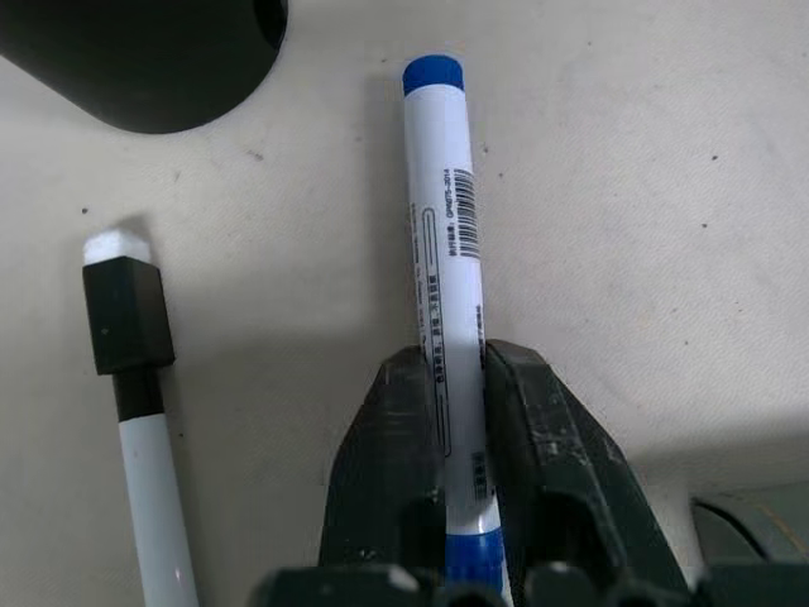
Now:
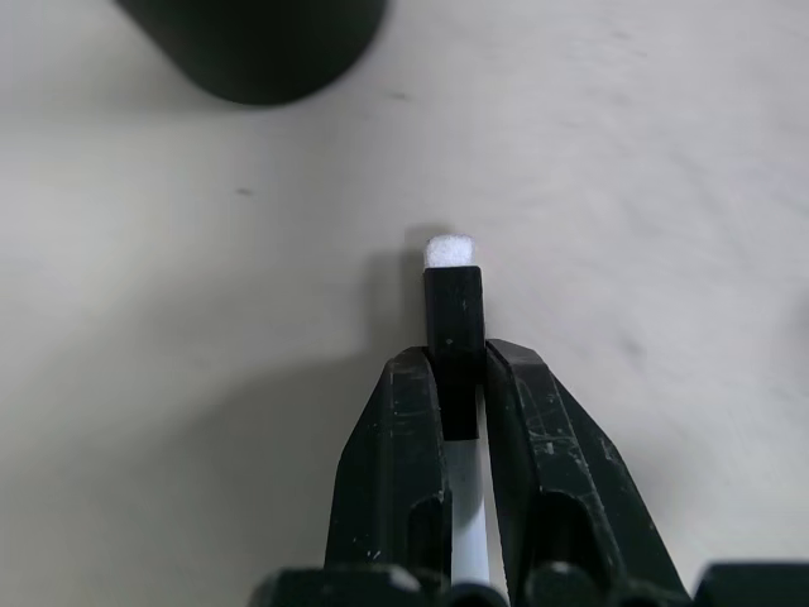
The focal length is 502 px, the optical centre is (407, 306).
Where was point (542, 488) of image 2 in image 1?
on the gripper
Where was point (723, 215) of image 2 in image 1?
hidden
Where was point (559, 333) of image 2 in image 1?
hidden
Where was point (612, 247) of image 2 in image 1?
hidden
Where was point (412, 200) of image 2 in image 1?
[257, 275]
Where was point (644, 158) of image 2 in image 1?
[486, 297]
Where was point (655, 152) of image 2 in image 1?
[499, 294]
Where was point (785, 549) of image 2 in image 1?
out of view
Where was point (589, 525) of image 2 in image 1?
on the gripper
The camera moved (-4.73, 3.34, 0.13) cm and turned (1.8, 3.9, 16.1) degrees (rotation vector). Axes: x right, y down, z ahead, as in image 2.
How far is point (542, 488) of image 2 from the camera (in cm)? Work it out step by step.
Same point in image 1: it moves with the camera, so can't triangulate
Depth ≈ 6.2 cm
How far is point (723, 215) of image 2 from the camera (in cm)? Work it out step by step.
Same point in image 1: hidden, so can't triangulate
Depth ≈ 11.7 cm
